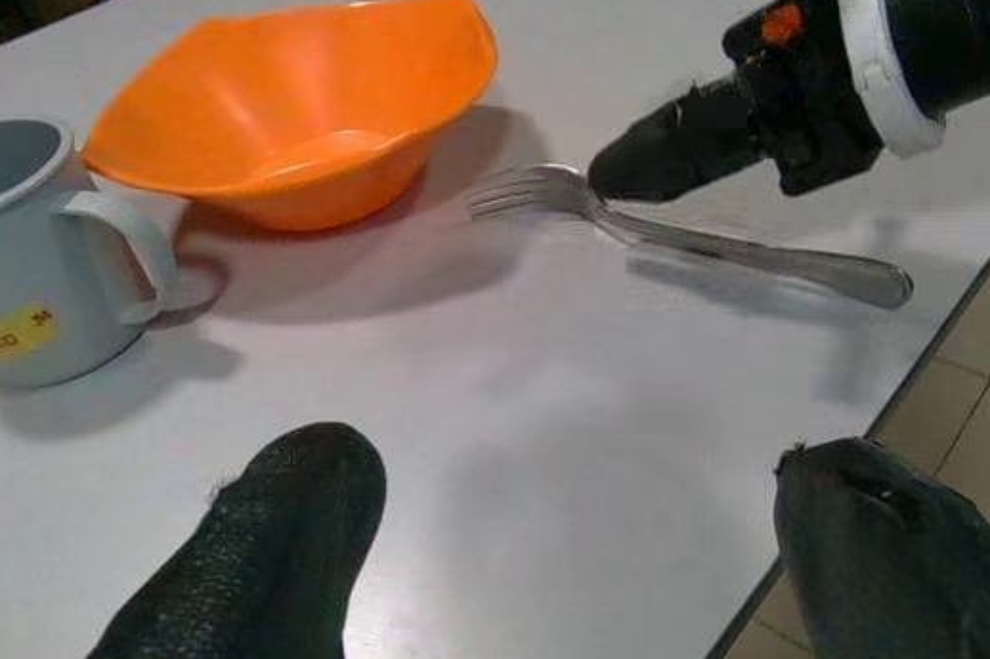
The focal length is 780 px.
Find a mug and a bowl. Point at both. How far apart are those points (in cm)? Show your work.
Mug: at (8, 251), depth ≈ 25.8 cm
Bowl: at (304, 96), depth ≈ 40.0 cm
Gap in the image plane ≈ 12.5 cm
Depth gap = 40.0 - 25.8 = 14.2 cm
Total distance = sqrt(gap in the image plane^2 + depth gap^2) = sqrt(12.5^2 + 14.2^2) = 18.9 cm
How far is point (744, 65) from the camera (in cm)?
22.8
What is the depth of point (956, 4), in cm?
19.5
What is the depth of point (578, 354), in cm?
28.6
